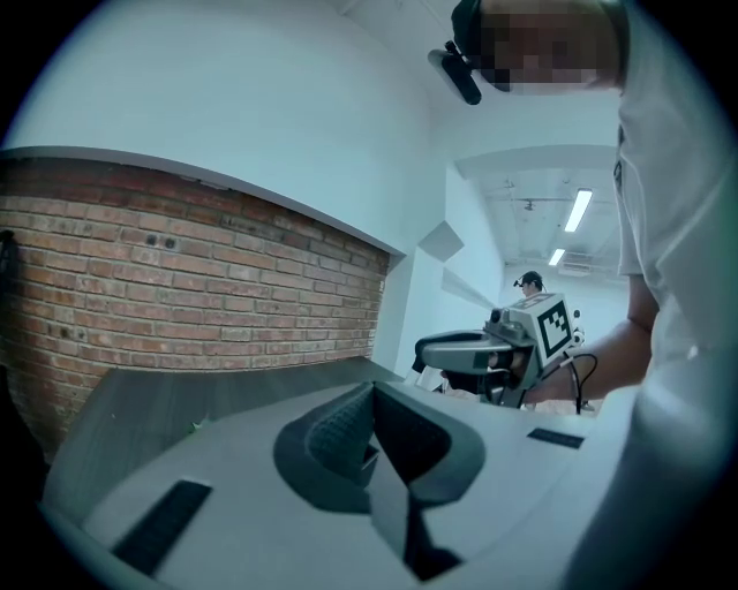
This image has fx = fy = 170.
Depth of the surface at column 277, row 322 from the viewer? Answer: Approx. 26 in.
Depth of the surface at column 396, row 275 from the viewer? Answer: Approx. 41 in.
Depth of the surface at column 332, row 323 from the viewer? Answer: Approx. 34 in.
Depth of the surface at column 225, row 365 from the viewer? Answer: Approx. 21 in.
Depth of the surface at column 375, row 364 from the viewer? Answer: Approx. 37 in.
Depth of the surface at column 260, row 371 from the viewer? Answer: Approx. 24 in.
